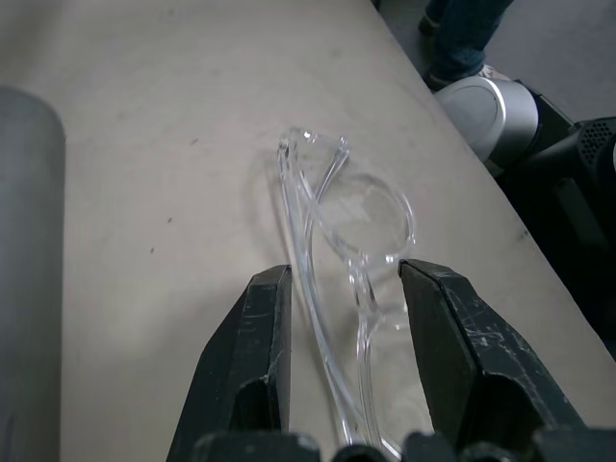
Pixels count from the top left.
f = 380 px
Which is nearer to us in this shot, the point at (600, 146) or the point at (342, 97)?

point at (342, 97)

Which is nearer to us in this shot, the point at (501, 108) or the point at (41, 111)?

point at (41, 111)

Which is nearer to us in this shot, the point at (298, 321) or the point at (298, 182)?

point at (298, 321)

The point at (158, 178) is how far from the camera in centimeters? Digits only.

14.3

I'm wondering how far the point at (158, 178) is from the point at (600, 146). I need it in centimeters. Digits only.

25.5

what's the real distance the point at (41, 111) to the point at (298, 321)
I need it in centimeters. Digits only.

12.4

